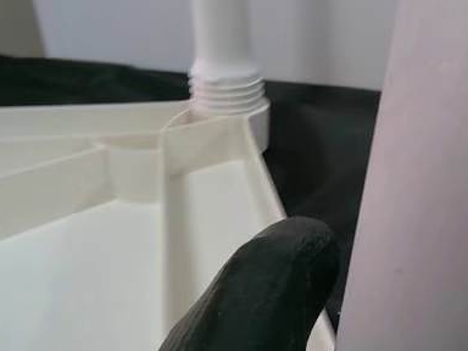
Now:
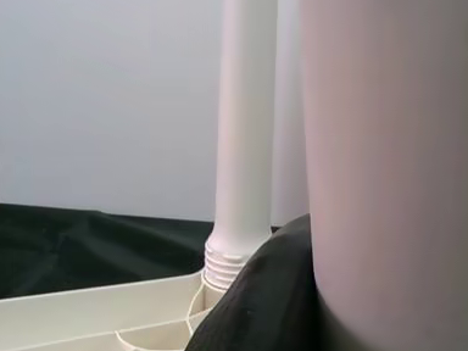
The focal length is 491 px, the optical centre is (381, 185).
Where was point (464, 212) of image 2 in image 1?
out of view
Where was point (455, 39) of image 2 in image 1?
out of view
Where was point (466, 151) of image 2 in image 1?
out of view
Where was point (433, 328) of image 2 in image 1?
out of view
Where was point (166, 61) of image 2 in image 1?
out of view
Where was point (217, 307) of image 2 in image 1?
on the gripper
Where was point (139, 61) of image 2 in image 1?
out of view
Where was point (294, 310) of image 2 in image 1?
on the gripper
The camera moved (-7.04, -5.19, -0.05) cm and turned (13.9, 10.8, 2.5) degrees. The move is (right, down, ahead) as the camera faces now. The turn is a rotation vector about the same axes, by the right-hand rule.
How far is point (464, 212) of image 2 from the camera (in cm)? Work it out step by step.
Same point in image 1: out of view, so can't triangulate
Depth ~ 5.4 cm
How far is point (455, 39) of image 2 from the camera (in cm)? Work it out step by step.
Same point in image 1: out of view, so can't triangulate
Depth ~ 5.1 cm
